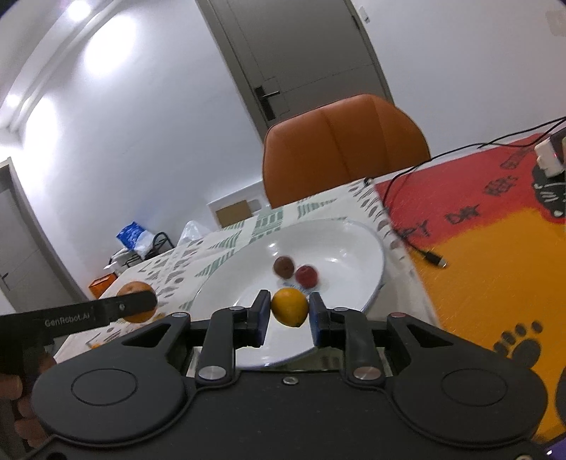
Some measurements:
(1) Which has the larger depth value, the point at (485,68) or the point at (111,166)?
Solution: the point at (111,166)
(2) in the picture how much farther away the point at (345,51) is than the point at (151,343)
Solution: 121.0 cm
(3) I want to know how far the point at (386,409) is from the camera.
Solution: 4.3 cm
(4) Is it the point at (420,78) or the point at (214,116) that's farther from the camera?
Solution: the point at (214,116)
(5) In the actual world, the point at (345,51) is how far from the point at (420,78)?
Solution: 58.0 cm
